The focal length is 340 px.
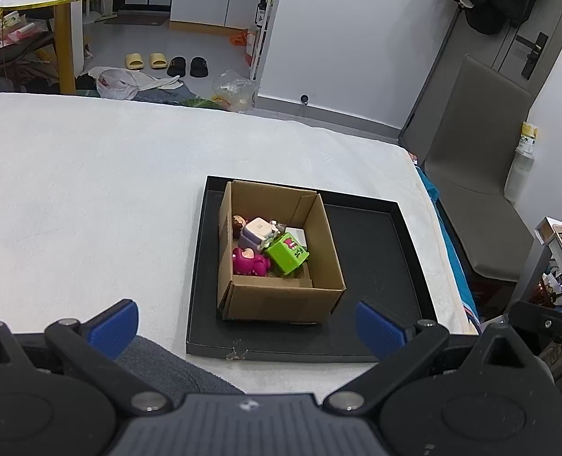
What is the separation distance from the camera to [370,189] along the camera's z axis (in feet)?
2.606

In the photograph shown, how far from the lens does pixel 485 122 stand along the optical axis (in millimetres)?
957

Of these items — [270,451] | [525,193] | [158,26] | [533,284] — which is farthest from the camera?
[158,26]

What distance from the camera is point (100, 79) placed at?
1.462 meters

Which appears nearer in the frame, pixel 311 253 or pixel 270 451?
pixel 270 451

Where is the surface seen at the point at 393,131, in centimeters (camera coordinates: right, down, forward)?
(71.4, -60.2, 199.8)

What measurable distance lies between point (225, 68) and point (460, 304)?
2053 mm

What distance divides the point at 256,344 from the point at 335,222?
0.317 meters

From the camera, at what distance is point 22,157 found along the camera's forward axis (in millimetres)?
587

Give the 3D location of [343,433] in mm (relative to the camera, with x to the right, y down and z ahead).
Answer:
(12, 36, 51)

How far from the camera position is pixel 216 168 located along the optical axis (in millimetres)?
706

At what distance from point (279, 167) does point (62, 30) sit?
3.661 ft

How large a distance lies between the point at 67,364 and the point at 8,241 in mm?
574

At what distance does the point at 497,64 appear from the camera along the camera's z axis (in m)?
1.148

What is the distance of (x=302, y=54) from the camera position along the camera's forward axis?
1623mm

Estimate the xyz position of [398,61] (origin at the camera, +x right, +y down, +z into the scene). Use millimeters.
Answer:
(669, -913, 1642)

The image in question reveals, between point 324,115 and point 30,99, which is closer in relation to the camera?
point 30,99

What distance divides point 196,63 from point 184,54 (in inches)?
13.03

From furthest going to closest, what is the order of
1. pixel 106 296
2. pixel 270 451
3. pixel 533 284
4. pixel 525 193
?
pixel 525 193 → pixel 533 284 → pixel 106 296 → pixel 270 451

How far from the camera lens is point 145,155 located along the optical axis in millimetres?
685

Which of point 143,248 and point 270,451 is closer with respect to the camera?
point 270,451

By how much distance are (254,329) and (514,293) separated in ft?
2.299

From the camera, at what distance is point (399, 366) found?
0.072 metres
